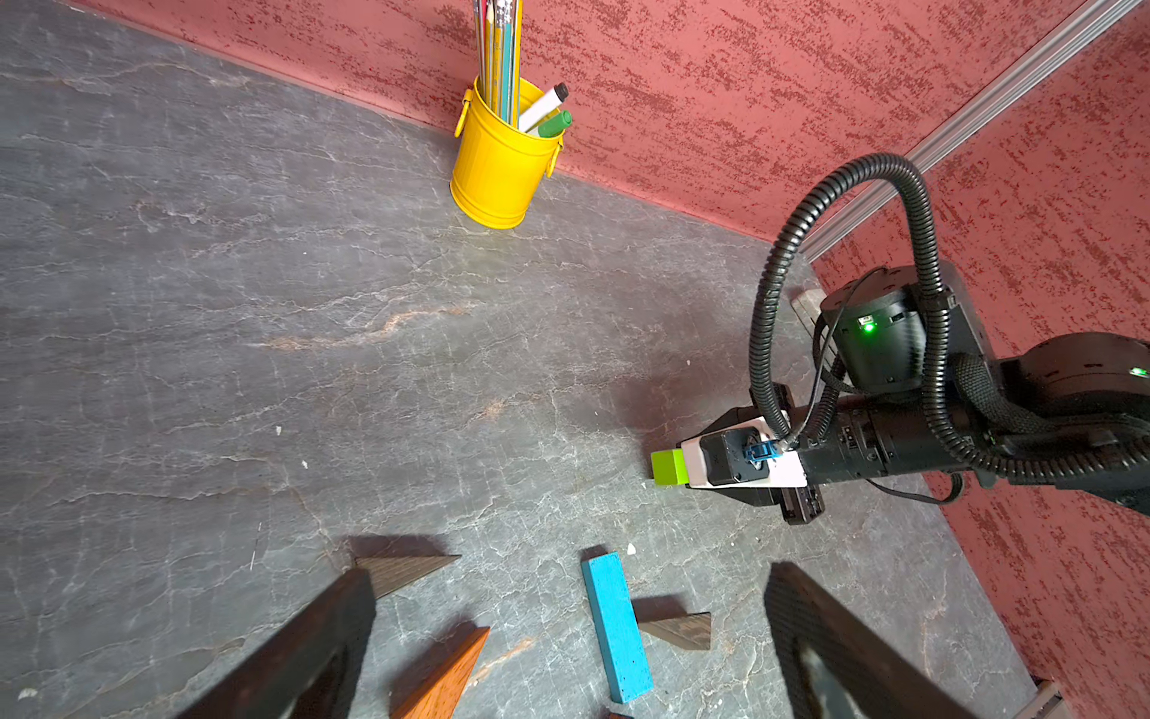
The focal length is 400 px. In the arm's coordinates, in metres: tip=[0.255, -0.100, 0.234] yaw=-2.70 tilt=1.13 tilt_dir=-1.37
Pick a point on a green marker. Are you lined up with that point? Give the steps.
Green marker: at (548, 128)
Spot straight below the gripper: (413, 631)
Gap right in the picture ≈ 0.029 m
Gap up in the picture ≈ 0.405 m
Picture right, in the arm's axes = (cos(yaw), sin(yaw)) = (cos(-2.70), sin(-2.70)) = (-0.904, -0.427)
Picture up, in the arm's axes = (-sin(yaw), cos(yaw)) = (0.427, -0.904)
Move = gap right × picture right + gap up × picture up = 0.029 × (-0.904, -0.427) + 0.405 × (0.427, -0.904) = (0.147, -0.379) m
New position = tip + move = (0.255, -0.100) + (0.147, -0.379) = (0.402, -0.479) m
Distance to move = √(0.147² + (-0.379)²) = 0.407 m
Lined up (within 0.02 m)? 0.407 ≥ 0.02, so no
